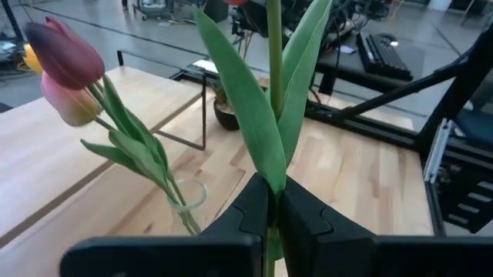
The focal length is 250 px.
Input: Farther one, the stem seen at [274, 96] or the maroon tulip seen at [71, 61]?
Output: maroon tulip
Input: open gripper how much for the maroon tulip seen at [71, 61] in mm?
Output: 30
